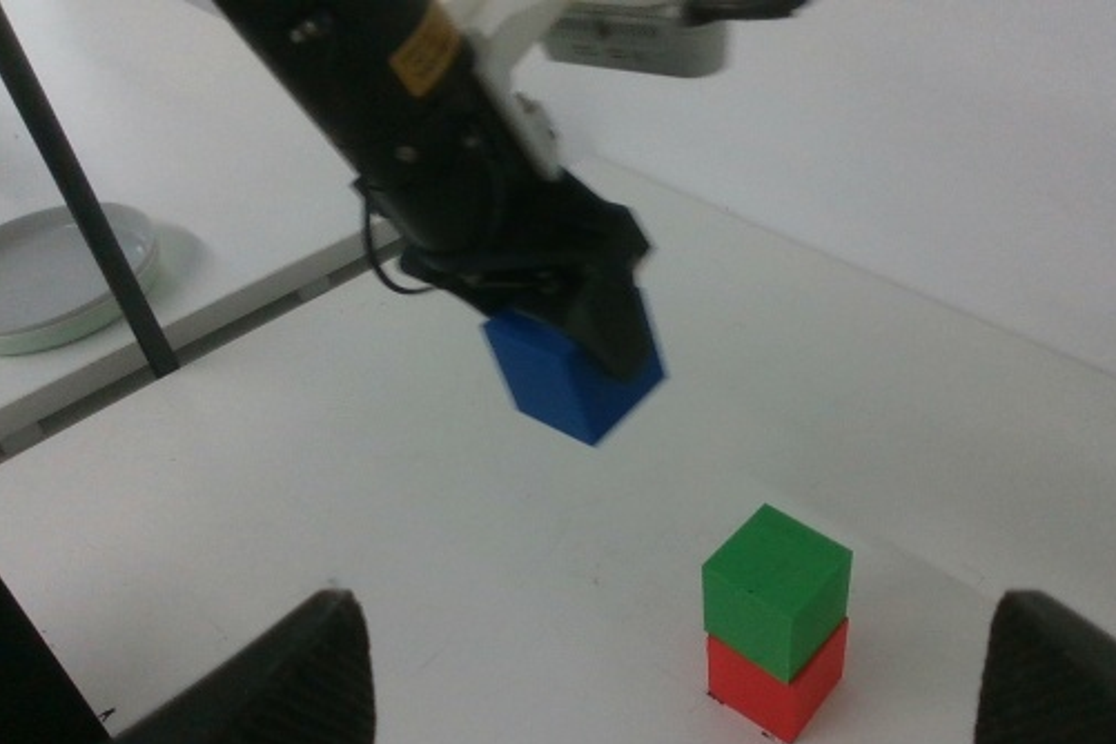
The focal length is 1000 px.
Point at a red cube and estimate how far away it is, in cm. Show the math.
Pixel: (771, 702)
Endpoints: (712, 693), (838, 679)
Span in the image = sqrt((838 - 712)**2 + (693 - 679)**2) = 127 px
Physical span ~ 6.4 cm
Distance from the camera = focal length * physical span / span in the image = 1000 * 6.4 / 127 = 50.4 cm
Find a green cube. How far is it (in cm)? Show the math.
Pixel: (778, 571)
Endpoints: (734, 649), (813, 531)
Span in the image = sqrt((813 - 734)**2 + (649 - 531)**2) = 142 px
Physical span ~ 6.8 cm
Distance from the camera = focal length * physical span / span in the image = 1000 * 6.8 / 142 = 47.9 cm
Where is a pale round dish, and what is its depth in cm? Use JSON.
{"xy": [14, 297], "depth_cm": 82.0}
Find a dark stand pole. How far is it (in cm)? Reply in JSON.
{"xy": [110, 257], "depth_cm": 67.6}
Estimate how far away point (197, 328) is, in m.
0.82
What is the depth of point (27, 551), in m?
0.63
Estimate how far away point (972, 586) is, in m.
0.58
